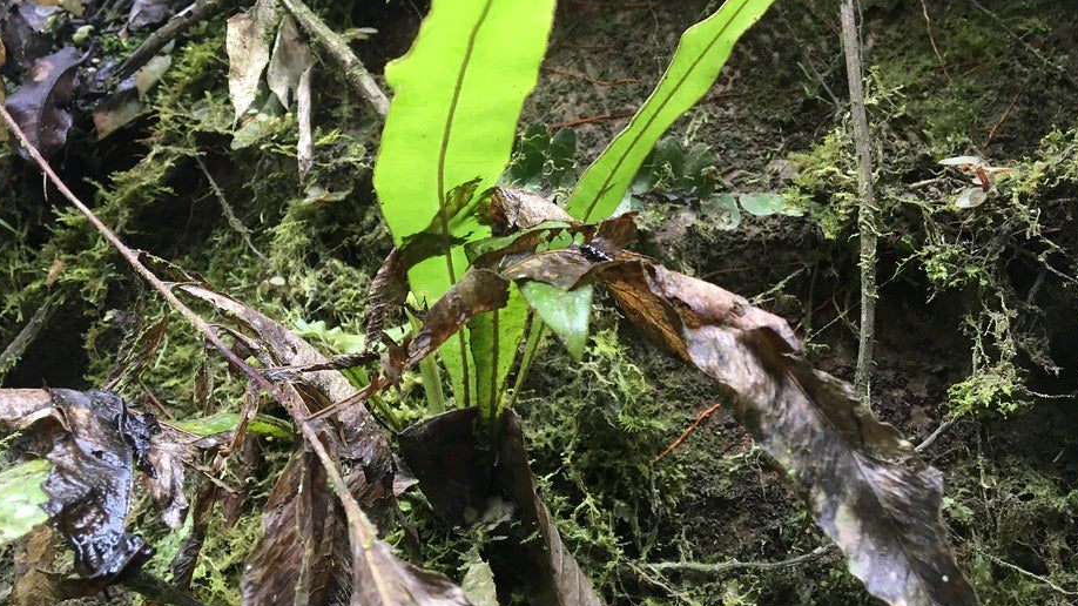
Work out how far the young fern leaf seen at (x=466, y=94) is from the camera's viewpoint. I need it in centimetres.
About 28.7 centimetres.
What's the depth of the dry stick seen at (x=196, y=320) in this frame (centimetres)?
About 31.9 centimetres.
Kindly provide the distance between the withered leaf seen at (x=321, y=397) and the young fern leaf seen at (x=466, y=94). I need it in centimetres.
About 11.9 centimetres.
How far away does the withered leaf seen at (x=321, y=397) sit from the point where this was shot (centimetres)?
About 31.1 centimetres.
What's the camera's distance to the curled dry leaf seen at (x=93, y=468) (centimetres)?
About 27.6 centimetres.
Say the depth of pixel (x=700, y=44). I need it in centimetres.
About 32.3 centimetres.
